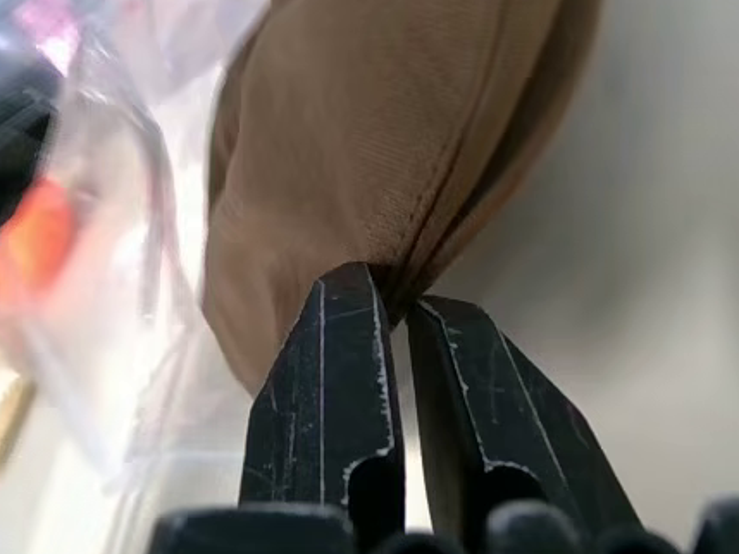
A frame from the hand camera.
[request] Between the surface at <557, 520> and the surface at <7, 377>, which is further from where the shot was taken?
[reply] The surface at <7, 377>
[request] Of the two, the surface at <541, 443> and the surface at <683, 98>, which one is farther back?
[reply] The surface at <683, 98>
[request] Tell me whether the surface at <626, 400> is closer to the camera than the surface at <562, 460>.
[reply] No
